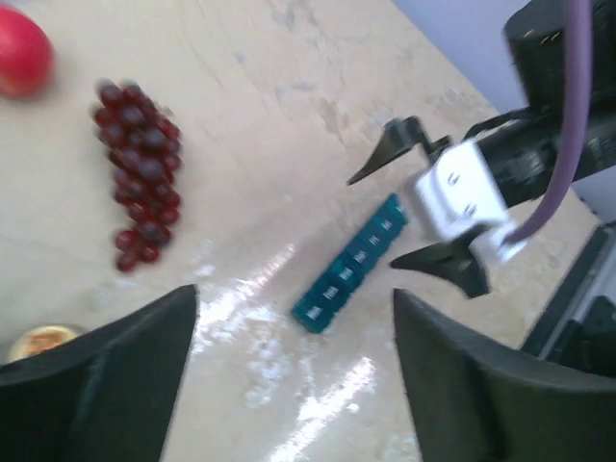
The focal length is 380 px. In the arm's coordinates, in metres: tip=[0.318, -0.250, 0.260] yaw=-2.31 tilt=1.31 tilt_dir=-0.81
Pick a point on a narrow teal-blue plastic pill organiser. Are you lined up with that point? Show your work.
Narrow teal-blue plastic pill organiser: at (315, 310)
Where the gripper would land if it went straight down: (237, 368)
Offset right in the image: about 0.070 m
Offset up in the image: about 0.055 m
Image right, in the arm's axes = (cos(yaw), sin(yaw)) = (cos(-2.31), sin(-2.31)) = (-0.674, -0.739)
Image up, in the arm's axes = (-sin(yaw), cos(yaw)) = (0.739, -0.674)
Move = offset right * image right + offset up * image up = 0.070 * (-0.674, -0.739) + 0.055 * (0.739, -0.674) = (-0.007, -0.089) m
New position = tip + move = (0.318, -0.250) + (-0.007, -0.089) = (0.311, -0.339) m
Distance to move = sqrt((-0.007)^2 + (-0.089)^2) = 0.089 m
Lined up (within 0.02 m)? 0.089 >= 0.02, so no
